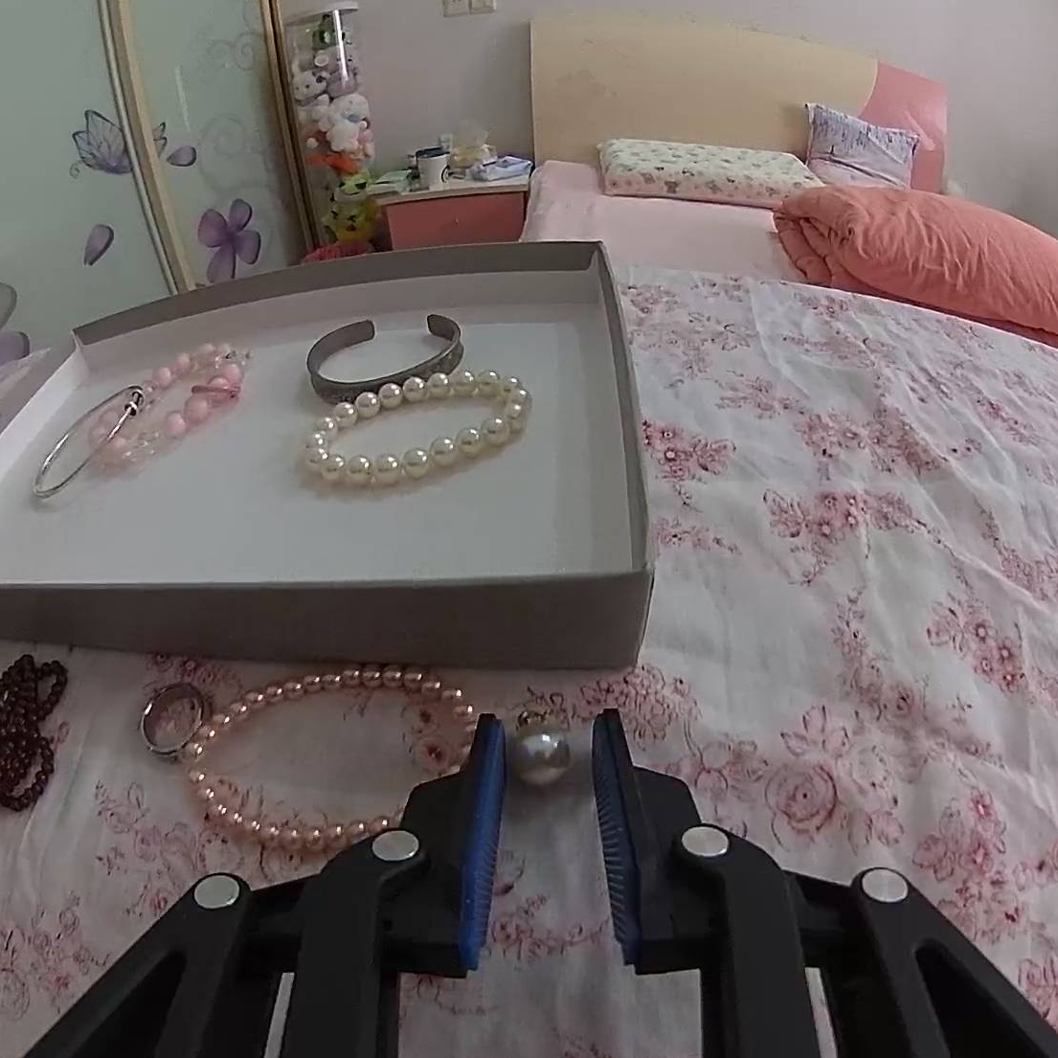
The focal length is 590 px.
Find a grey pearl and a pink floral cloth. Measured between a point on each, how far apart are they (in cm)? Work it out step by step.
Grey pearl: at (537, 750), depth ~ 11.9 cm
Pink floral cloth: at (973, 633), depth ~ 14.0 cm
Offset in the image plane ~ 12.8 cm
Depth offset = 14.0 - 11.9 = 2.1 cm
Distance = sqrt(offset in the image plane**2 + depth offset**2) = sqrt(12.8**2 + 2.1**2) = 13.0 cm
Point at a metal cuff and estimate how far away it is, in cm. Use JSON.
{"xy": [335, 392], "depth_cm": 21.1}
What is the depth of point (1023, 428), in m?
0.210
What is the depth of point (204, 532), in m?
0.174
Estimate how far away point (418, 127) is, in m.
1.564
